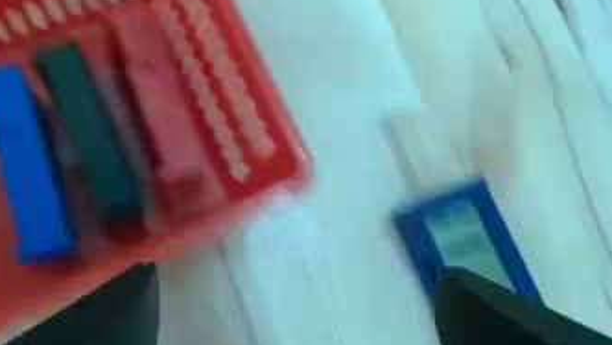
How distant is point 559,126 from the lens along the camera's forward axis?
26.5 cm

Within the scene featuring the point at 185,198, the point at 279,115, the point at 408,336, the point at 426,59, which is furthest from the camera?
the point at 426,59

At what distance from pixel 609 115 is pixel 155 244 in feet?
0.686

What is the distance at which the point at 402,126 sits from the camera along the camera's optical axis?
24.8 centimetres

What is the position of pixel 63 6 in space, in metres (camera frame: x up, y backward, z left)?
(0.061, -0.212, 0.089)

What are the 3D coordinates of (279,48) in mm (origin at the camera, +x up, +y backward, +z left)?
(50, -244, 11)

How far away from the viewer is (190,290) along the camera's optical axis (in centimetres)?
21.2

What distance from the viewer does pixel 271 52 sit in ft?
0.798

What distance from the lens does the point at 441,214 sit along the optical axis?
22.9 cm

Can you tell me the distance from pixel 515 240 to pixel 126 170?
15.5 centimetres

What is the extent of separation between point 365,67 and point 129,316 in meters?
0.186

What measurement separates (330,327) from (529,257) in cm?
8.6

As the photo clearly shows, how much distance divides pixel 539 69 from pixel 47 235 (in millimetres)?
212

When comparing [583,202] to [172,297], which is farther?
[583,202]

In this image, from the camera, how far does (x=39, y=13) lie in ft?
0.684

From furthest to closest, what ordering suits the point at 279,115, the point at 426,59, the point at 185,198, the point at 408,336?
the point at 426,59 → the point at 408,336 → the point at 185,198 → the point at 279,115

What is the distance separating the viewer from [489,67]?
10.42 inches

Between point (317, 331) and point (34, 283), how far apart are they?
4.03 inches

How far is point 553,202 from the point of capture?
10.07 inches

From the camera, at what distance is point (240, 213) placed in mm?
165

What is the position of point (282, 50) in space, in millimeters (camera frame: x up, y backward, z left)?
(49, -244, 10)

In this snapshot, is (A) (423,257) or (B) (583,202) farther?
(B) (583,202)

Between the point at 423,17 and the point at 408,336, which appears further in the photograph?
the point at 423,17
